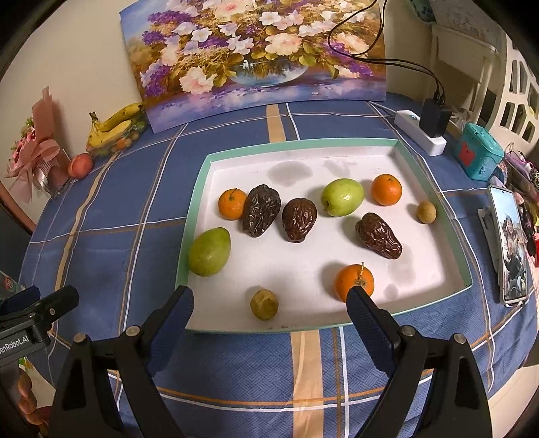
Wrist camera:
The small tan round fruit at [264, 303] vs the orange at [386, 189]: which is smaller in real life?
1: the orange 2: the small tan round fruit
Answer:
2
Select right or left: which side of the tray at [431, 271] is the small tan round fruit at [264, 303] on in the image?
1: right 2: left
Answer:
2
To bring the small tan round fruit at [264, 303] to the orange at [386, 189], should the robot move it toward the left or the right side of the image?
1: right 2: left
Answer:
1
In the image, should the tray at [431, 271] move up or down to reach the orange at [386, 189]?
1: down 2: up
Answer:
2
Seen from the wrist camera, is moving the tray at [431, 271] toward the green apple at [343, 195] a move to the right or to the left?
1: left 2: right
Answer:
1
